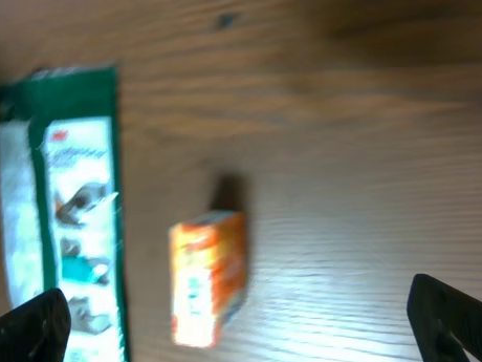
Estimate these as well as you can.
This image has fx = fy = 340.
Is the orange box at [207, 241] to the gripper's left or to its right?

Left

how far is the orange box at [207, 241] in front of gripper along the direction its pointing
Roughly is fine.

9 cm

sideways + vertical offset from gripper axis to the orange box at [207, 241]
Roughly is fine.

Left: 1 cm / down: 4 cm

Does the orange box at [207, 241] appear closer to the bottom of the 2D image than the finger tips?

No

